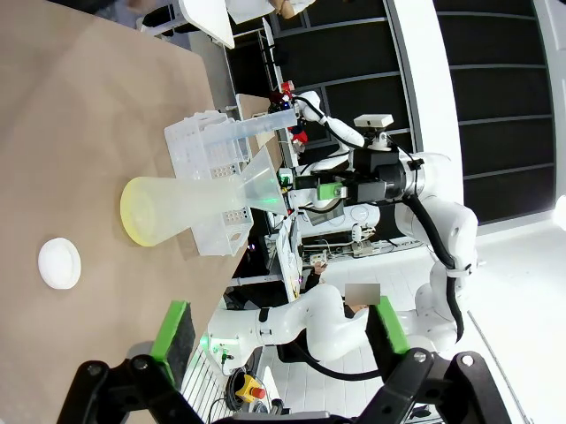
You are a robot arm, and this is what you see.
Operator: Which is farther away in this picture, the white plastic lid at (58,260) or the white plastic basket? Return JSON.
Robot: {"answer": "white plastic basket"}
